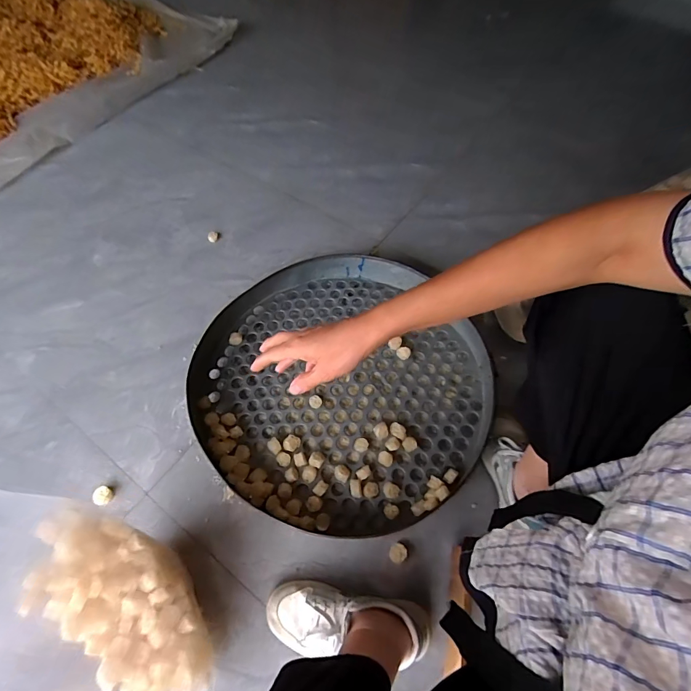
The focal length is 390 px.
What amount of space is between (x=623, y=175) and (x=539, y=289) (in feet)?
3.62

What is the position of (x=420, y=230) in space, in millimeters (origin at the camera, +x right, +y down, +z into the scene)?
(203, -311, 1053)

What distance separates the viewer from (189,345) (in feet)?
2.87

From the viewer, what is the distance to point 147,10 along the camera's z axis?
5.467 feet

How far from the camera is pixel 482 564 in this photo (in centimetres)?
38.4

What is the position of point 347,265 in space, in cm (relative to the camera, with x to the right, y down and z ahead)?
(0.4, -19.1, 92.7)

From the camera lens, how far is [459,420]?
2.542 feet

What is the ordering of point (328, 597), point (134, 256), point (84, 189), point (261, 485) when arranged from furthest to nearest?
1. point (84, 189)
2. point (134, 256)
3. point (261, 485)
4. point (328, 597)

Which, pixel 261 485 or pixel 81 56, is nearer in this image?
pixel 261 485

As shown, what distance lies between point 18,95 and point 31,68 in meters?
0.12

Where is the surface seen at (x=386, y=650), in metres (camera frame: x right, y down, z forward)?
(0.053, 0.397, 0.509)

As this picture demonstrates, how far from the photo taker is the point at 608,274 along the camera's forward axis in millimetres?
345

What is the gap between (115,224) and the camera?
1.05 m

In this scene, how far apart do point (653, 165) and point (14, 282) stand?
1780 millimetres

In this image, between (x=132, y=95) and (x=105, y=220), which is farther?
(x=132, y=95)

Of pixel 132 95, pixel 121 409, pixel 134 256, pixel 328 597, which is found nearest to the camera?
pixel 328 597

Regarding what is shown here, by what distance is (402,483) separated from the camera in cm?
72.2

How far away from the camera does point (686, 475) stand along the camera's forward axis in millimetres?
215

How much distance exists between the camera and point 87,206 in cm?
107.5

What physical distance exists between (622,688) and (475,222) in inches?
40.19

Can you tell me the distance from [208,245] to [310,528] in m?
0.74

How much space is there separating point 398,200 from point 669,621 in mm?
1067

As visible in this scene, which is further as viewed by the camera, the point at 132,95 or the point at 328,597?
the point at 132,95
